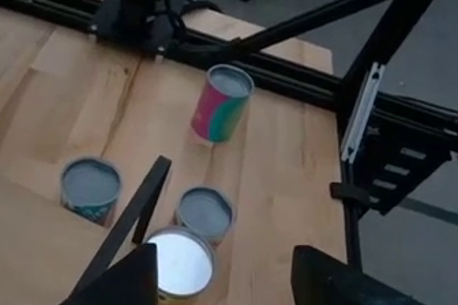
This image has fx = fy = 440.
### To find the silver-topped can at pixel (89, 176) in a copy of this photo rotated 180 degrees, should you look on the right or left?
right

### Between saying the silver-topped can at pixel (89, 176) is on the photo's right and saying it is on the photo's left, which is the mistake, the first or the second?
the first

